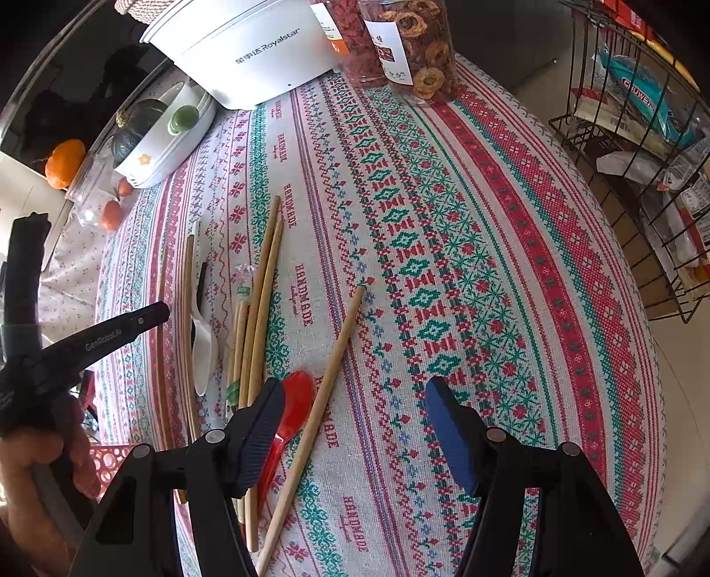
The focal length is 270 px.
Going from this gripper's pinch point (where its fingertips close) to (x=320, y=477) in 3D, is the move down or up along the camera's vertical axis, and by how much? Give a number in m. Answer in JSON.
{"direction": "down", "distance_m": 0.056}

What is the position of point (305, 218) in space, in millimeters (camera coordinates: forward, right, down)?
(174, -35, -63)

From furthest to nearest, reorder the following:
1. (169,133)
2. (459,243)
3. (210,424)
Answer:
(169,133) > (210,424) > (459,243)

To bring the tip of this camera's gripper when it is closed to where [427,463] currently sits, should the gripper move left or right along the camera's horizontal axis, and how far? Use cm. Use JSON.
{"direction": "right", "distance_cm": 3.4}

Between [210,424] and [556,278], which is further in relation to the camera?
[210,424]

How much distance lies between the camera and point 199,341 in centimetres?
16.9

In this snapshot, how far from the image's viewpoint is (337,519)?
0.405ft

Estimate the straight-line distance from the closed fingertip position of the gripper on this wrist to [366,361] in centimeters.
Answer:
1.6

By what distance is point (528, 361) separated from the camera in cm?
11.2

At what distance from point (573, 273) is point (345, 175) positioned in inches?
6.08

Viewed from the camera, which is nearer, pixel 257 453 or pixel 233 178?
pixel 257 453

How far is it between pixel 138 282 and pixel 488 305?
0.333 metres

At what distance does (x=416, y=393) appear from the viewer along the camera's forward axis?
0.421 ft

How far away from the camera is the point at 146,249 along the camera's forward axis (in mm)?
243

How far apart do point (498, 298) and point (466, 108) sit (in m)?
0.152

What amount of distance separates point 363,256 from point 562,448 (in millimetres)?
135

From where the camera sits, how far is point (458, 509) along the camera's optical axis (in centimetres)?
10.5

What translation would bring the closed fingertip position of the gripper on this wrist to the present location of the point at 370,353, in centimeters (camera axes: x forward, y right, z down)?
(1.2, 0.6, -1.5)

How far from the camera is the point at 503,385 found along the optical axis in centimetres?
11.4

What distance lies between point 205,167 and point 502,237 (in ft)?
0.957

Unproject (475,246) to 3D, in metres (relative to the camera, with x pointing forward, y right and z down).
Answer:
(0.133, 0.063, -0.035)

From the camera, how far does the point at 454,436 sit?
0.080 metres

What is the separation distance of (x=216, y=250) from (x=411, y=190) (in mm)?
155

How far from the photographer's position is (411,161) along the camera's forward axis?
15.8 centimetres

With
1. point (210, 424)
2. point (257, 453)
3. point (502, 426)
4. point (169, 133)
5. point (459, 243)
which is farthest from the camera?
point (169, 133)

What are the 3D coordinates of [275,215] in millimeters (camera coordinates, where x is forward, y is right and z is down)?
(181, -58, -69)

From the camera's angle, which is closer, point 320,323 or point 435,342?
point 435,342
